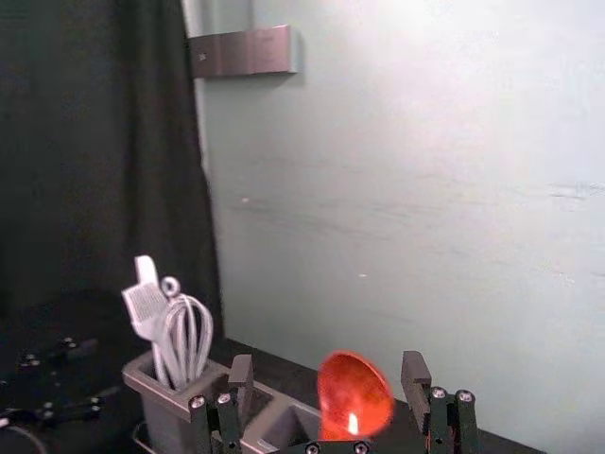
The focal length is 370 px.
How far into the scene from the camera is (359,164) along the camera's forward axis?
77.6 centimetres

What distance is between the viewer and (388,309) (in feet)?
2.765

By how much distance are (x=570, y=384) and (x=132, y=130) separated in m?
1.050

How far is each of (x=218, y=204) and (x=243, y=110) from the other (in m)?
0.257

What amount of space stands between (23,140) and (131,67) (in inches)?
10.54

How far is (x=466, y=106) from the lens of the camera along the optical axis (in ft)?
2.147

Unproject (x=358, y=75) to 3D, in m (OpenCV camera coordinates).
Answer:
(0.111, -0.299, 0.726)

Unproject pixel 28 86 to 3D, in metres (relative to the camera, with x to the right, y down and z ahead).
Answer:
(-0.507, -0.263, 0.685)

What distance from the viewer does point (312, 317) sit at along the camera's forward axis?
950 mm

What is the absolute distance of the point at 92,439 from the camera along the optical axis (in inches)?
18.32

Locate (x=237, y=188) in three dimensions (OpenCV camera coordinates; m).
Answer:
(-0.162, -0.100, 0.944)

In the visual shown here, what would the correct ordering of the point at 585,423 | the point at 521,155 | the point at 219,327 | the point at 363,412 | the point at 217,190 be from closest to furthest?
the point at 363,412 → the point at 521,155 → the point at 585,423 → the point at 217,190 → the point at 219,327

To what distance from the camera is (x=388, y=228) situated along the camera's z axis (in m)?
0.788

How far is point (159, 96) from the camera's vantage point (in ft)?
2.808

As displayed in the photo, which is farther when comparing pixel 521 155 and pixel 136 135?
pixel 136 135

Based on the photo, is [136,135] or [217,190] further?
[217,190]

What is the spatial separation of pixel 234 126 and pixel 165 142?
0.558 ft

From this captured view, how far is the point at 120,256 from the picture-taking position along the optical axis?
0.897m

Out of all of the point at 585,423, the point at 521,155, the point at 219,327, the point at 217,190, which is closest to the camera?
the point at 521,155

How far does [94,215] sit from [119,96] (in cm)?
26.7

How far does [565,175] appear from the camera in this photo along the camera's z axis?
2.016ft

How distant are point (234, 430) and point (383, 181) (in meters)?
0.689

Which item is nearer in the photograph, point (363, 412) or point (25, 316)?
point (363, 412)
